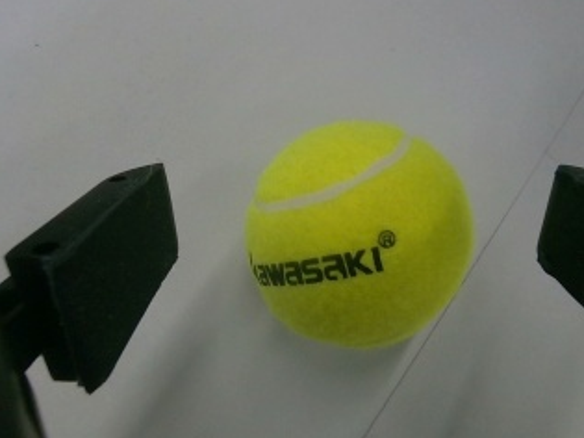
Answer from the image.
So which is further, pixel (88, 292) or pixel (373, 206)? pixel (373, 206)
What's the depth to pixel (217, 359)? about 14.1 centimetres
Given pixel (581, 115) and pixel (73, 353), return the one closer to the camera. pixel (73, 353)
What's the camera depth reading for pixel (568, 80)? about 18.3 centimetres
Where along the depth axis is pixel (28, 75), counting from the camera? about 16.2 centimetres
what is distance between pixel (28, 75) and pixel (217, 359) about 12.8 centimetres
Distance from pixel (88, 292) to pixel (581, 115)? about 21.2 centimetres
